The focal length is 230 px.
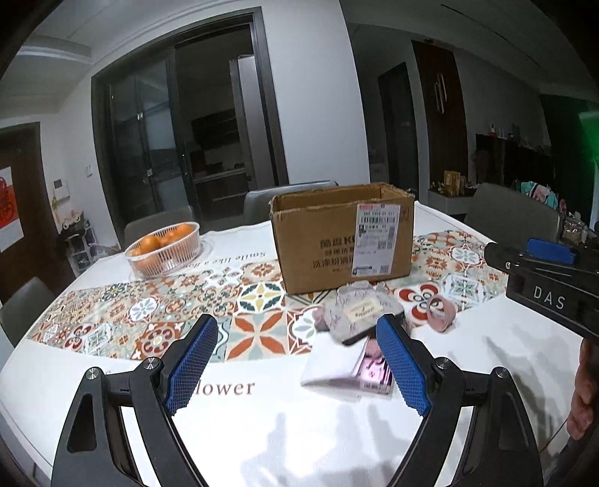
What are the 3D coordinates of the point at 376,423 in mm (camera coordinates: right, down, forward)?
(82, 174, 180)

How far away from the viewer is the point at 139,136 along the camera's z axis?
1.38 metres

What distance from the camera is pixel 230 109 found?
116.85 inches

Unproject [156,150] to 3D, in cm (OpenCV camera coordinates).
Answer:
(-112.3, -83.8, 145.3)

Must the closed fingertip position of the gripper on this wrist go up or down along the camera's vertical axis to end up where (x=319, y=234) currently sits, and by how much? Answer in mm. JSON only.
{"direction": "up", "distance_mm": 66}

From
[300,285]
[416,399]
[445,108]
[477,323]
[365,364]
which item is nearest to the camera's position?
[416,399]

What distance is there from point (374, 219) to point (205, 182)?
11.560 ft

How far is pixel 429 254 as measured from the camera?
458 millimetres

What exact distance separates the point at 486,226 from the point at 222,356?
75.4 cm

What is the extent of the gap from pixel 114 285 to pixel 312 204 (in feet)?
2.07

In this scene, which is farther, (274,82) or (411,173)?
(411,173)

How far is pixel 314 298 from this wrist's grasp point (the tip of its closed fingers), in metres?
0.27

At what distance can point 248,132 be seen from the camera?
1.56 m

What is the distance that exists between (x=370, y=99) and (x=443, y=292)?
12.659ft

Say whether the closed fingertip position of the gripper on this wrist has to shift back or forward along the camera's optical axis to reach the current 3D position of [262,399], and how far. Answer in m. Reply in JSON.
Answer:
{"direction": "forward", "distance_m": 0.098}

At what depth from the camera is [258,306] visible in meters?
0.39

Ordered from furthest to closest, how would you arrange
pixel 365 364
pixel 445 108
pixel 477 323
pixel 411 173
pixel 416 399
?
1. pixel 411 173
2. pixel 445 108
3. pixel 477 323
4. pixel 365 364
5. pixel 416 399

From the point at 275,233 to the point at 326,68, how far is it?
5.036 feet

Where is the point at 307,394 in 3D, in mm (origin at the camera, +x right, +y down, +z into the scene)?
(13, 160, 229)

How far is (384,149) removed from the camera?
338.4 centimetres

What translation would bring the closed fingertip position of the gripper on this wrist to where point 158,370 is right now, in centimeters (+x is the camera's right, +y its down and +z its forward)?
(-5.1, 0.8, -6.4)

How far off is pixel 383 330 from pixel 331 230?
0.26m

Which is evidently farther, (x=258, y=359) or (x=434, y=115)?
(x=434, y=115)

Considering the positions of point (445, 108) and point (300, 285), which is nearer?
point (300, 285)

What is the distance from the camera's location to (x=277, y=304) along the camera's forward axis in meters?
0.39

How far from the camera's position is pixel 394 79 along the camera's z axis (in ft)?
7.80

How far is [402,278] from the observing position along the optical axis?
1.307ft
